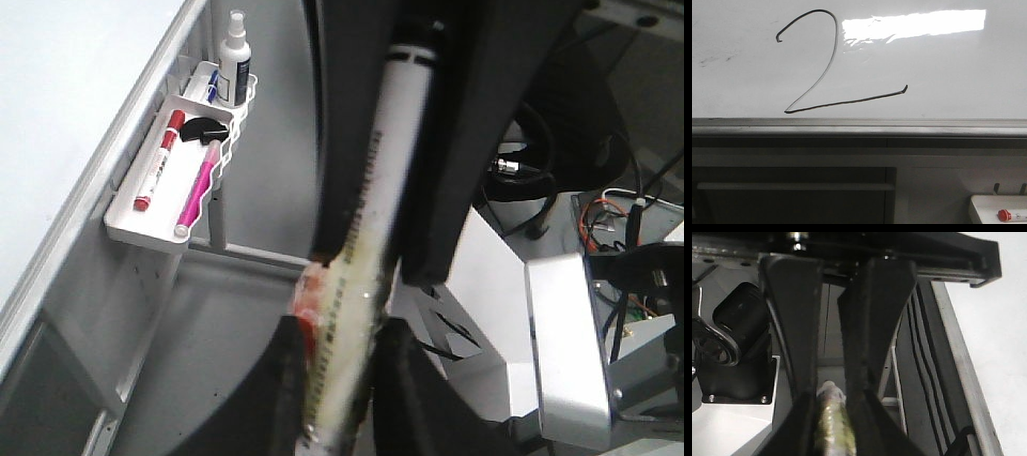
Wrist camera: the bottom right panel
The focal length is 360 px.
Tell the distance of the fingers tips to the black joint housing seen at (736, 345). Roughly is fine. About 0.30 meters
